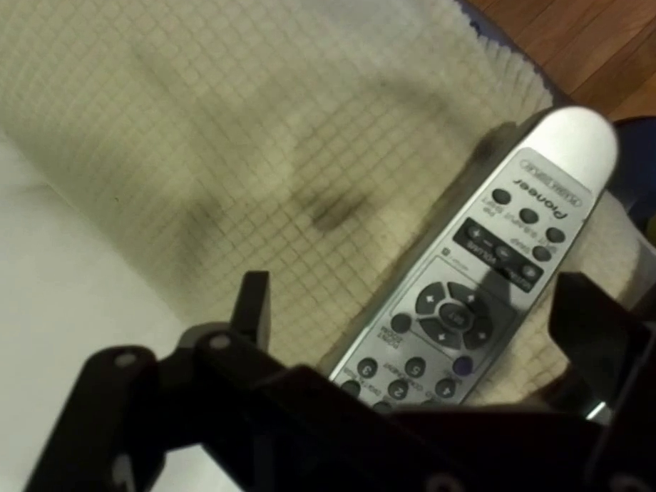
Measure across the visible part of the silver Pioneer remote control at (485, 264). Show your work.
True span ≈ 4.3 cm
Edge pixels: (440, 228), (534, 304)
Apparent span = √((534 − 440)² + (304 − 228)²) = 121 px
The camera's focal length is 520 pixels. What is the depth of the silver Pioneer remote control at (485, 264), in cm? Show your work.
Distance = focal length × true span / apparent span = 520 × 4.3 / 121 = 18.5 cm
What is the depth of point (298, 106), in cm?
20.2
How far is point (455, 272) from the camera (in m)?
0.187
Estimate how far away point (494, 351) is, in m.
0.189
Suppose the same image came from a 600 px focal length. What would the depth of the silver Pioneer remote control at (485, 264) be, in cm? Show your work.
Distance = focal length × true span / apparent span = 600 × 4.3 / 121 = 21.3 cm
